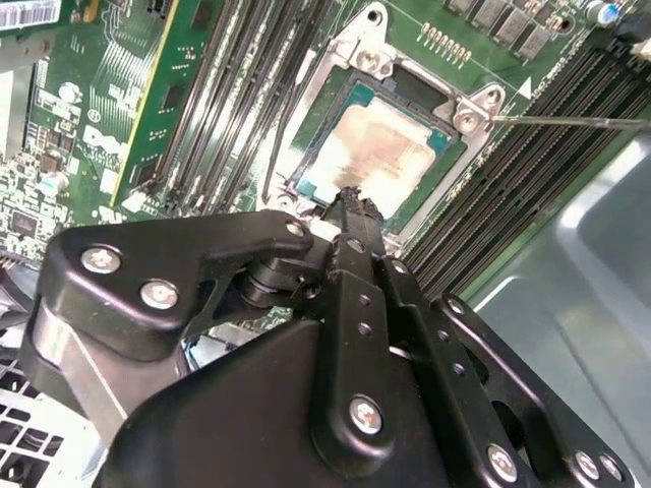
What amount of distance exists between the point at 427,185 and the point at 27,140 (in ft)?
0.581

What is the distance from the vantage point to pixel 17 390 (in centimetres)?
22.6

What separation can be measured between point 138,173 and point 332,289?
10.3cm

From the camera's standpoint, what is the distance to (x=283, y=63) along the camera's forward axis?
0.503 ft

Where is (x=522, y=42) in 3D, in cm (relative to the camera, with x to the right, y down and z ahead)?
(7.1, -7.2, 14.3)

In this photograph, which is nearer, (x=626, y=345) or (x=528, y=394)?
(x=528, y=394)

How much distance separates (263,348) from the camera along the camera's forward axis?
0.240 feet

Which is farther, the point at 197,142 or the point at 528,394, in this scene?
the point at 197,142

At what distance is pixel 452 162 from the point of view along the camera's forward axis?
0.174 meters

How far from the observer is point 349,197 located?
0.163 meters

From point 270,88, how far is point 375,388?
128 millimetres

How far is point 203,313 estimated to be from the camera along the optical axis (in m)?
0.096

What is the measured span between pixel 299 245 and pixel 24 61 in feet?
0.345

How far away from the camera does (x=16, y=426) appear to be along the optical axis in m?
0.214

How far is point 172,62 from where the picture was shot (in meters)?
0.131

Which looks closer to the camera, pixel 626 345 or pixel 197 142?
pixel 626 345

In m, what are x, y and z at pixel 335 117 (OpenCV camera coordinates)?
(0.005, -0.050, 0.162)

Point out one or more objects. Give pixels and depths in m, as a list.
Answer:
- cpu (382, 157): 0.166 m
